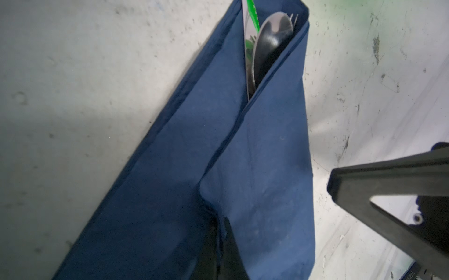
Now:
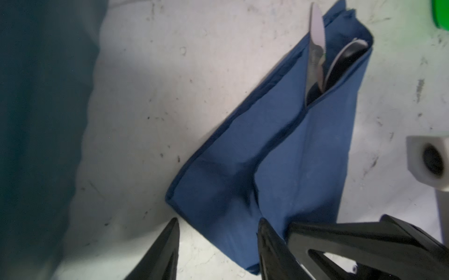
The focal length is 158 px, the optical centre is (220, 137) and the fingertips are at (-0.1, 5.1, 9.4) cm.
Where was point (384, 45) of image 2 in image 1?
[324, 11]
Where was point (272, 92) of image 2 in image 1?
[184, 110]
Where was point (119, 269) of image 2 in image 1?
out of view
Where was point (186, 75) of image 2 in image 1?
[40, 130]
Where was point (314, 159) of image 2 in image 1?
[268, 173]
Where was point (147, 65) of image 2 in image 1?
out of view
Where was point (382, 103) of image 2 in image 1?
[338, 77]
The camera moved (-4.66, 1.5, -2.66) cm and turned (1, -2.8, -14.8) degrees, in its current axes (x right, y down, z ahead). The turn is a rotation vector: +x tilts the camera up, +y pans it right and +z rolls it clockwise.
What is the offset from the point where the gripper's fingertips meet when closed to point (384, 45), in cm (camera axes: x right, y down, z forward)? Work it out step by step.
Same point in image 1: (324, 11)
Lens distortion: small, but non-square pixels can throw off triangulation
Depth by eye ≈ 15.7 cm
Right of the camera ≈ 16.3 cm
Down from the camera ≈ -8.6 cm
From the fingertips = (right, down, depth) − fingertips = (16.3, -8.6, 15.7) − (-0.1, 5.1, 9.4) = (16.4, -13.7, 6.3) cm
Would the fingertips close on that exact spot? no
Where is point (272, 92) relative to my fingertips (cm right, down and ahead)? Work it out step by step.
Same point in image 1: (184, 110)
Lens distortion: small
Without the rotation = (184, 110) rotated by (-1, 2.8, 14.8) degrees = (200, 106)
Parallax in x = 200 − 272 = -72 px
Pixels from centre = 200 − 220 = -20 px
Depth = (focal length × move right − pixels from centre × move ahead) ÷ parallax = (158 × (-4.66) − (-20) × (-2.66)) ÷ (-72) = (-736.28 − 53.2) ÷ (-72) = -789.48 ÷ (-72) = 11.0 cm
Right of the camera ≈ 3.6 cm
Down from the camera ≈ -2.9 cm
From the fingertips = (right, down, depth) − fingertips = (3.6, -2.9, 11.0) − (-0.1, 5.1, 9.4) = (3.7, -8.0, 1.6) cm
Would the fingertips close on that exact spot? no
